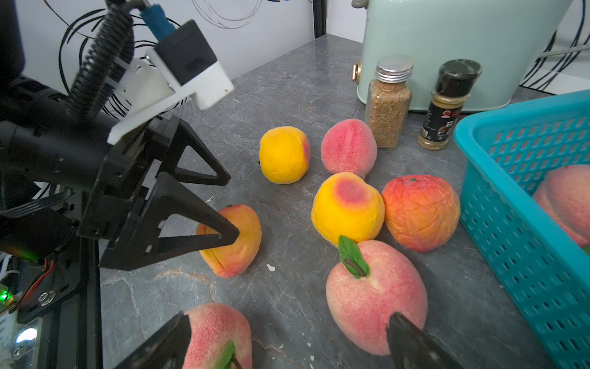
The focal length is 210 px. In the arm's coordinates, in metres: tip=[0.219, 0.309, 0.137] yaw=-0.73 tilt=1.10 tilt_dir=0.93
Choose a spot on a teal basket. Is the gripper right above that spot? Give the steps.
Teal basket: at (531, 137)
Going straight down, the gripper lands at: (313, 324)
Error right in the image ≈ 0.225 m
Error up in the image ≈ 0.137 m
Image right, in the arm's axes = (cos(yaw), sin(yaw)) = (cos(-0.73), sin(-0.73)) = (0.745, -0.667)
Image up, in the arm's axes = (-sin(yaw), cos(yaw)) = (0.667, 0.745)
Move = error right × image right + error up × image up = 0.225 × (0.745, -0.667) + 0.137 × (0.667, 0.745) = (0.259, -0.048) m
New position = tip + move = (0.219, 0.309) + (0.259, -0.048) = (0.478, 0.261) m
Distance to move = √(0.259² + (-0.048)²) = 0.263 m
Lined up (within 0.02 m)? 0.263 ≥ 0.02, so no
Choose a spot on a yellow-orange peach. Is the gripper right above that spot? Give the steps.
Yellow-orange peach: at (228, 259)
Going straight down, the gripper lands at: (313, 324)
Error right in the image ≈ -0.079 m
Error up in the image ≈ 0.050 m
Image right, in the arm's axes = (cos(yaw), sin(yaw)) = (cos(-0.73), sin(-0.73)) = (0.745, -0.667)
Image up, in the arm's axes = (-sin(yaw), cos(yaw)) = (0.667, 0.745)
Move = error right × image right + error up × image up = -0.079 × (0.745, -0.667) + 0.050 × (0.667, 0.745) = (-0.026, 0.090) m
New position = tip + move = (0.219, 0.309) + (-0.026, 0.090) = (0.193, 0.399) m
Distance to move = √((-0.026)² + 0.090²) = 0.094 m
Lined up (within 0.02 m)? 0.094 ≥ 0.02, so no
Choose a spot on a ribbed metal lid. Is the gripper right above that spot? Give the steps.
Ribbed metal lid: at (394, 65)
Going straight down, the gripper lands at: (313, 324)
Error right in the image ≈ 0.120 m
Error up in the image ≈ 0.240 m
Image right, in the arm's axes = (cos(yaw), sin(yaw)) = (cos(-0.73), sin(-0.73)) = (0.745, -0.667)
Image up, in the arm's axes = (-sin(yaw), cos(yaw)) = (0.667, 0.745)
Move = error right × image right + error up × image up = 0.120 × (0.745, -0.667) + 0.240 × (0.667, 0.745) = (0.249, 0.099) m
New position = tip + move = (0.219, 0.309) + (0.249, 0.099) = (0.468, 0.408) m
Distance to move = √(0.249² + 0.099²) = 0.268 m
Lined up (within 0.02 m)? 0.268 ≥ 0.02, so no
